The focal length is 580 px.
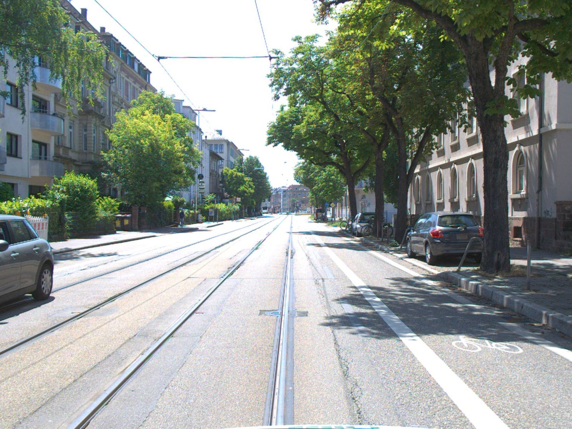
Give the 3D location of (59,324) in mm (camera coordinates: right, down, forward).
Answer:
(-3096, 1432, 8009)

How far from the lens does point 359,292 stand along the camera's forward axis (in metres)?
10.8

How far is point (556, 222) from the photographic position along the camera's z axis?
19186 mm

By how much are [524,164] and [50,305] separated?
18637 mm

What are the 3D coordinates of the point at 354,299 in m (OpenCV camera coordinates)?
(1.20, 1.40, 10.02)

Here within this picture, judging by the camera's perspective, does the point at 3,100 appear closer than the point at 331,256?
No

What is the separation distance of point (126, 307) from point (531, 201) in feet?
55.2

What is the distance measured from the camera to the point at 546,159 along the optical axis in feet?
65.8

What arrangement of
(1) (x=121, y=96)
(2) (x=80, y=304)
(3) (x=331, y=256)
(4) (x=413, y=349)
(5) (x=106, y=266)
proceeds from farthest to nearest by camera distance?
(1) (x=121, y=96), (3) (x=331, y=256), (5) (x=106, y=266), (2) (x=80, y=304), (4) (x=413, y=349)

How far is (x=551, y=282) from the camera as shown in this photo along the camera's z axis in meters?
11.2

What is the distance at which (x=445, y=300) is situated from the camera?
1014 cm

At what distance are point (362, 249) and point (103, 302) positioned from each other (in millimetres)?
13984

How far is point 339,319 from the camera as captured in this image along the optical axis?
26.7 ft

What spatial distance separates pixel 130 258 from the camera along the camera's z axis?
60.8 feet

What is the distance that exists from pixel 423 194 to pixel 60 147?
2602 centimetres

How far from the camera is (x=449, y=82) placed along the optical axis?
72.0ft

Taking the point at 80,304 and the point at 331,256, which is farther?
the point at 331,256

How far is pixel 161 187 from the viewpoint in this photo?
47.6 m

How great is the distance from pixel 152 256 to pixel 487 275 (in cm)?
1140

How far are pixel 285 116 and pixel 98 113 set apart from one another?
15.7 m

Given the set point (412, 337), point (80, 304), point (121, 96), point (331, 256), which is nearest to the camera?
point (412, 337)

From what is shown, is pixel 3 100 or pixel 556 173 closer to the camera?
pixel 556 173

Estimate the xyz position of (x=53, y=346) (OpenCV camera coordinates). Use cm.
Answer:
(-261, 142, 658)
